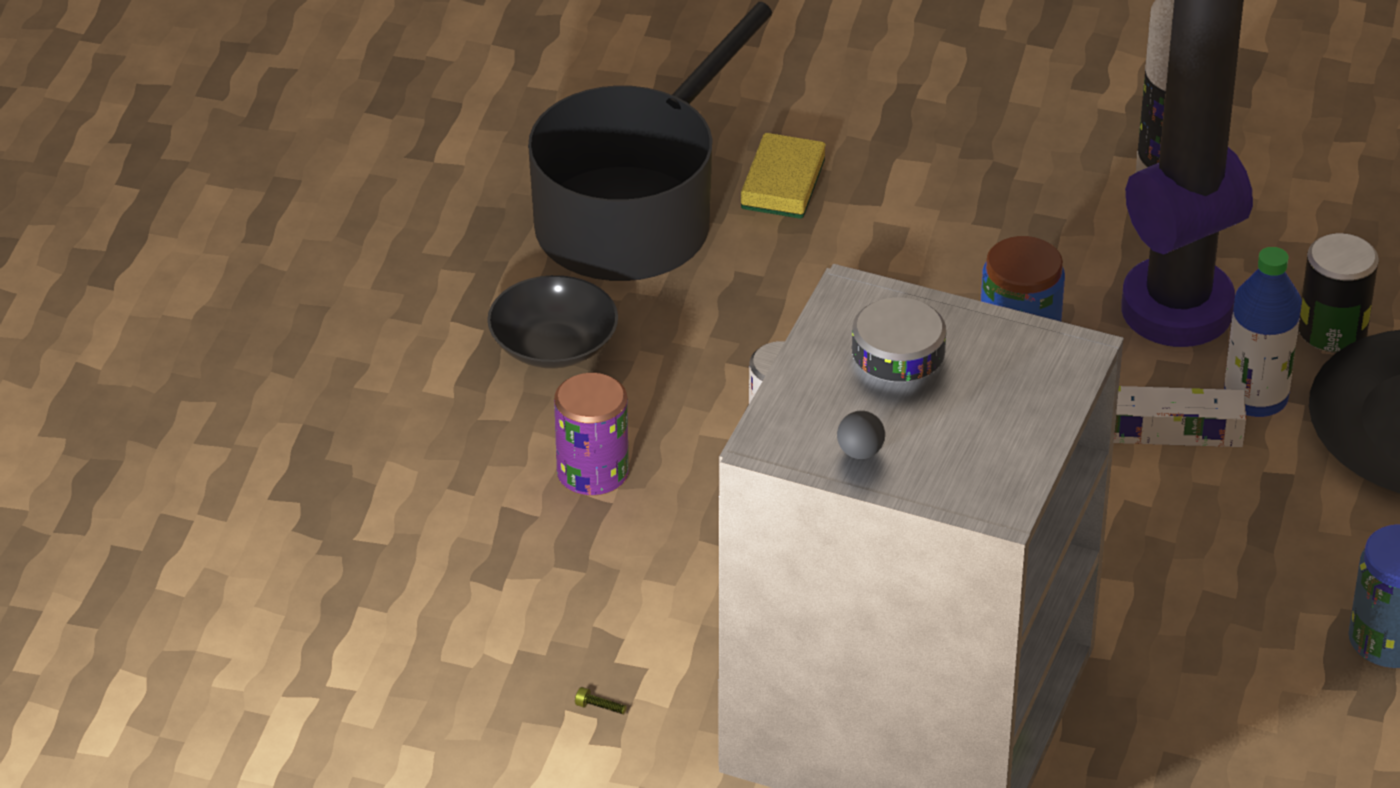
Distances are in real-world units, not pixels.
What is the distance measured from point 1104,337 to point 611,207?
77.8 cm

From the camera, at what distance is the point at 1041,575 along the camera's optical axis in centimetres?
358.4

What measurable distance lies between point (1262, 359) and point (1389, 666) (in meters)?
0.384

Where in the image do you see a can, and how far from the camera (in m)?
[1337,291], 4.155 m

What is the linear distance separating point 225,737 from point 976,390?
816 mm

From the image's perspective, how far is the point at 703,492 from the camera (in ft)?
13.325

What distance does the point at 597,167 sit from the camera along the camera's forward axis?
443.7 centimetres

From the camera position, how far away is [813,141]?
14.570 ft

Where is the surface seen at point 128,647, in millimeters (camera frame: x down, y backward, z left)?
(249, -3901, 562)

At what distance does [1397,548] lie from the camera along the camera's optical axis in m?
3.823

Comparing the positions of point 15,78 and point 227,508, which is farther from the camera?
point 15,78

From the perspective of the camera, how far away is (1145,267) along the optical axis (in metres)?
4.267

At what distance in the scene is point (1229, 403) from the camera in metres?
4.099

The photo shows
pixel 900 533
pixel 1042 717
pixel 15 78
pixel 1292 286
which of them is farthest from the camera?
pixel 15 78

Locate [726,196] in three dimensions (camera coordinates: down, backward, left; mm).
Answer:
(-220, -4410, -29)

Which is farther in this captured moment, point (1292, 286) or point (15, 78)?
point (15, 78)

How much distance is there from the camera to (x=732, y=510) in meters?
3.537
